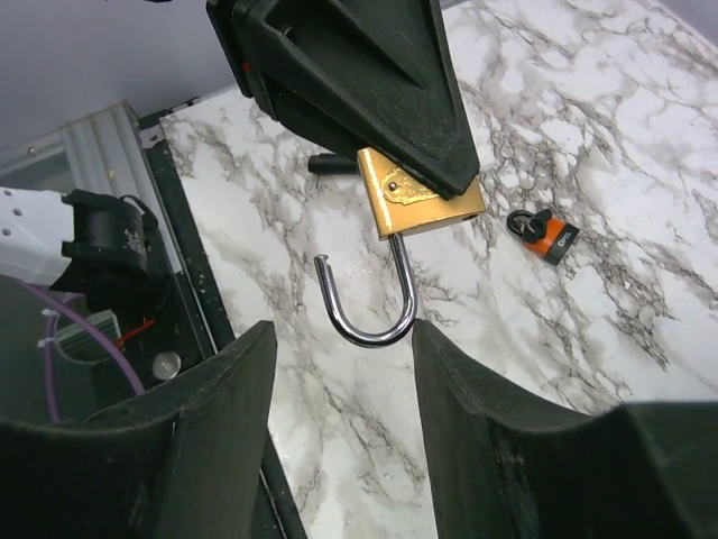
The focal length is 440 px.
**What lateral offset do the fingertips have to make up to be aligned with the brass padlock @ (407,208) in millimeters?**
right: 21 millimeters

